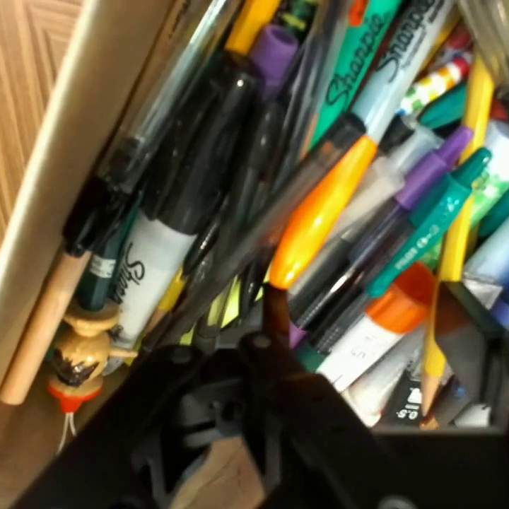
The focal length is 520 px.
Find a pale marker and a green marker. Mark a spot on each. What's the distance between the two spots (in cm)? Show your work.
Pale marker: pixel (396, 70), depth ≈ 14.5 cm
Green marker: pixel (355, 66), depth ≈ 14.2 cm
Gap in the image plane ≈ 1.2 cm
Depth gap = 14.5 - 14.2 = 0.3 cm
Distance = √(gap in the image plane² + depth gap²) = √(1.2² + 0.3²) = 1.2 cm
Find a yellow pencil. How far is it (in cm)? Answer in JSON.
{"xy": [453, 248], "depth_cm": 16.5}
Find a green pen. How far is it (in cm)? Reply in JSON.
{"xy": [428, 226], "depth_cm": 16.1}
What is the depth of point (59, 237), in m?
0.13
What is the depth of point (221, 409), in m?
0.12
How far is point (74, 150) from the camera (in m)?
0.10
